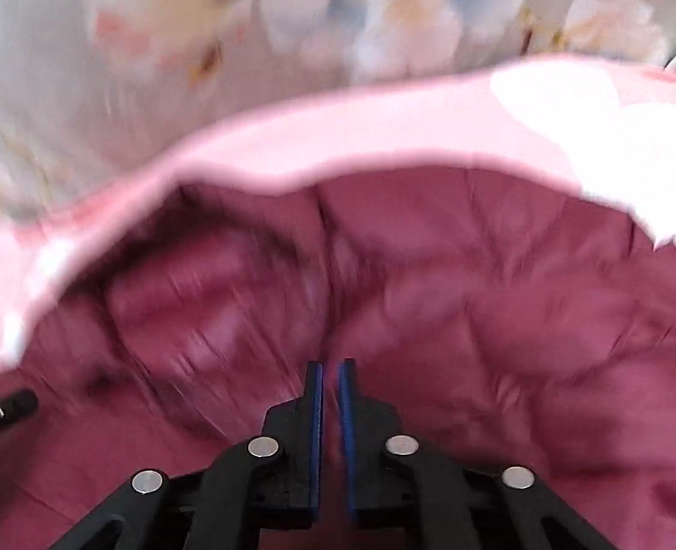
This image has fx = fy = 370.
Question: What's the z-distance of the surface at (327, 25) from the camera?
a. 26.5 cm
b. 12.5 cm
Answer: a. 26.5 cm

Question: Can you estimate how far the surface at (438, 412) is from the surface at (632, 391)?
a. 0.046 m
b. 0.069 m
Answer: b. 0.069 m

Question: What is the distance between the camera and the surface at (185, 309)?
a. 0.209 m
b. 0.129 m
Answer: a. 0.209 m

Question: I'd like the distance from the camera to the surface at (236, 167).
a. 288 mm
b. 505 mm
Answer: a. 288 mm

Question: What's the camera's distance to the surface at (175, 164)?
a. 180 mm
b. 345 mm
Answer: b. 345 mm

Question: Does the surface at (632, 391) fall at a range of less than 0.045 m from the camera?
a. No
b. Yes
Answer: a. No

